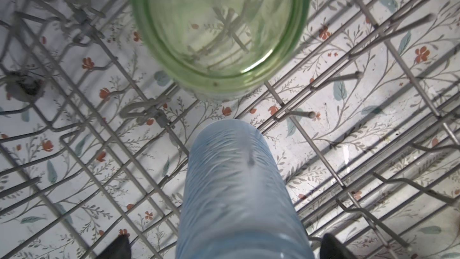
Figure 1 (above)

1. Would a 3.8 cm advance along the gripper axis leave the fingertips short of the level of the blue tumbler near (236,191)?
No.
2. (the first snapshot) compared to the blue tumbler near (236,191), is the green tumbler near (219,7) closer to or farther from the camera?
Closer.
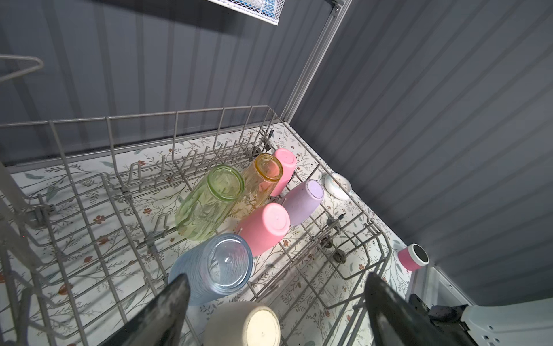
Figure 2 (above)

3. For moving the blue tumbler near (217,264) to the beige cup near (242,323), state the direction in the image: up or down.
Down.
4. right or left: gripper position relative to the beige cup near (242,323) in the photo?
Right.
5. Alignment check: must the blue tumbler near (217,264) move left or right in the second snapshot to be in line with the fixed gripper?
Right.
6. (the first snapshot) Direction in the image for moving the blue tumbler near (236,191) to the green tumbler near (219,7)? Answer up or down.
Up.
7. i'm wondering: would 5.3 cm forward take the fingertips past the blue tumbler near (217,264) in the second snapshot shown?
No.
